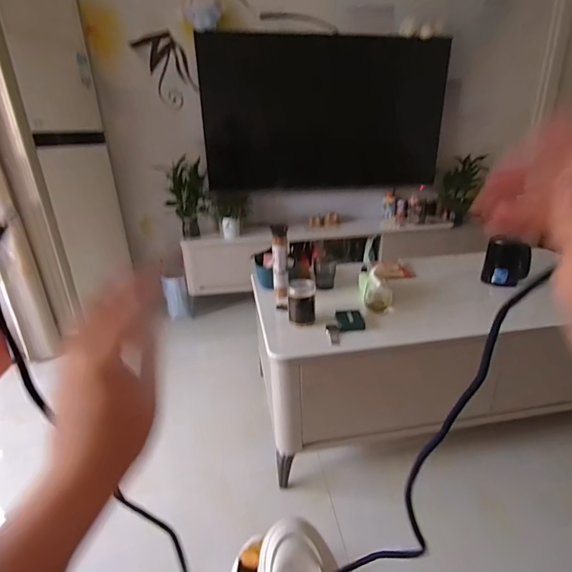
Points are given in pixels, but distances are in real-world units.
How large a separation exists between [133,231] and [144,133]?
1.857ft

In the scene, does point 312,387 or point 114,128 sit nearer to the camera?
point 312,387

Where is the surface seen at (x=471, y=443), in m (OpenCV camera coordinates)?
(0.627, 0.533, 1.263)

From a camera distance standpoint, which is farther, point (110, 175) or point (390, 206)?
point (390, 206)

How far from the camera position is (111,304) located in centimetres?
228.4

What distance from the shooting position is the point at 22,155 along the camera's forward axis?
1775mm

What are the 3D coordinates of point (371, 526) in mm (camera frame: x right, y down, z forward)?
(253, 714, 1114)

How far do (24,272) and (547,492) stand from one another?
2291mm

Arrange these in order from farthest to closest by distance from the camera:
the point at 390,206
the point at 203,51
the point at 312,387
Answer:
the point at 390,206
the point at 203,51
the point at 312,387

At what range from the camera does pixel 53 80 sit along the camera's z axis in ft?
5.919

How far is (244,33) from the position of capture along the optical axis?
2.175 meters

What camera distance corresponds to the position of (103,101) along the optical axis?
2.219m

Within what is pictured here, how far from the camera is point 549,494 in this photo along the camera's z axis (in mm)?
1108

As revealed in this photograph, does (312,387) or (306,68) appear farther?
(306,68)

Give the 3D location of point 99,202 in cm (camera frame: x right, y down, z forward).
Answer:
(-99.0, -44.4, 213.5)

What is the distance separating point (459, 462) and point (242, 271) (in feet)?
5.505

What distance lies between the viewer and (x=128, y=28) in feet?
6.990

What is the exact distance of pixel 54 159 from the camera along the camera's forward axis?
6.025 feet

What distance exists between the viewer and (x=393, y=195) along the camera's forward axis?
277.6 cm

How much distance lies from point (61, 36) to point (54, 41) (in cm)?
4.7

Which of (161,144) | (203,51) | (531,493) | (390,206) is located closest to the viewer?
(531,493)

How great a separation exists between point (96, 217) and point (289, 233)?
1116 millimetres

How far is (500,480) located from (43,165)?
2195mm
